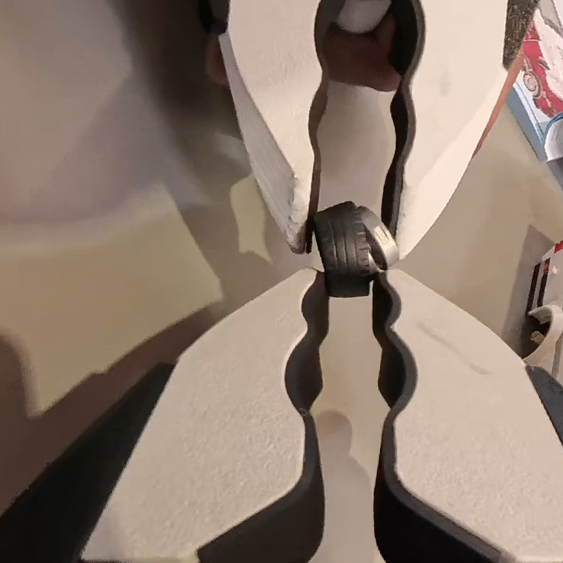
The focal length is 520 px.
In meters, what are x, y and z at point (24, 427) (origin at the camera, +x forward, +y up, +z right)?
(0.146, -0.039, -0.065)

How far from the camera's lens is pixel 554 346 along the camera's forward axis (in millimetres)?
203

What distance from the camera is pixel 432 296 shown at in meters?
0.111

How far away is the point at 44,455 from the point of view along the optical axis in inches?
5.70

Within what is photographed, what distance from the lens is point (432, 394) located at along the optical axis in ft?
0.276

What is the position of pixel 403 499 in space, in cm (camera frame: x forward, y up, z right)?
(6.7, -3.0, 1.7)

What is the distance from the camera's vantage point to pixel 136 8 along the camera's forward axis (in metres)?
0.215

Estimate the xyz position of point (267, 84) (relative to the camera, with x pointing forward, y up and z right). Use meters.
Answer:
(0.129, 0.046, -0.002)

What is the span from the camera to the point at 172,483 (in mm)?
74

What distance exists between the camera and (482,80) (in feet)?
0.415

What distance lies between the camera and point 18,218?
0.549ft

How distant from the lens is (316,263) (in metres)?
0.201
